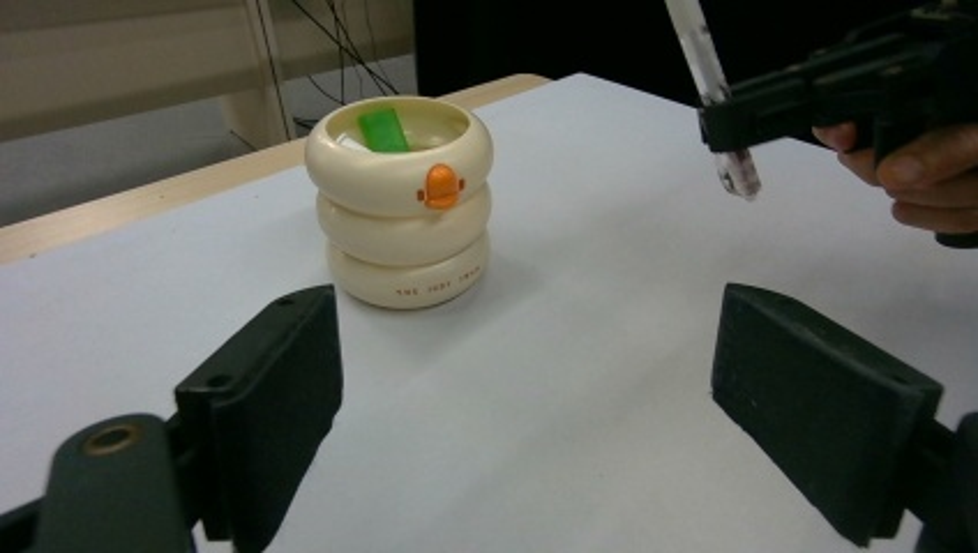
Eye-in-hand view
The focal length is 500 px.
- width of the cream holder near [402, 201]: 9.4 centimeters
